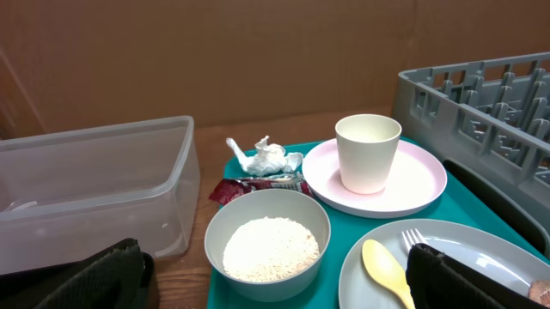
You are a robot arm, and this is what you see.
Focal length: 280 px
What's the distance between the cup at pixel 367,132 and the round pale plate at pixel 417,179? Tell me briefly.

I get 9.5 cm.

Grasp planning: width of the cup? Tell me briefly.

roughly 6.3 cm

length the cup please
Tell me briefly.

Around 10.1 cm, longest side.

